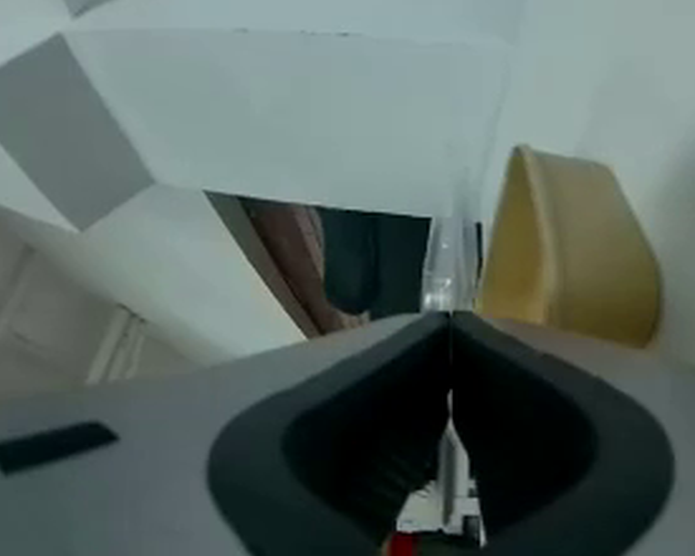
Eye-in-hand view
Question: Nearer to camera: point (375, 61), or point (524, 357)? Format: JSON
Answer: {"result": "point (524, 357)"}

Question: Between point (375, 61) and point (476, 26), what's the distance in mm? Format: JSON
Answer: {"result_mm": 139}

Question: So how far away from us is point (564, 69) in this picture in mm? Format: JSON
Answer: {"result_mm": 201}

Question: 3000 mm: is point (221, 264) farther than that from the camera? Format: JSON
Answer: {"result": false}

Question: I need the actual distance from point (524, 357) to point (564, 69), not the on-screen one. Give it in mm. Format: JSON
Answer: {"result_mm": 221}

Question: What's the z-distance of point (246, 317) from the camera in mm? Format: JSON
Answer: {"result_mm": 1907}

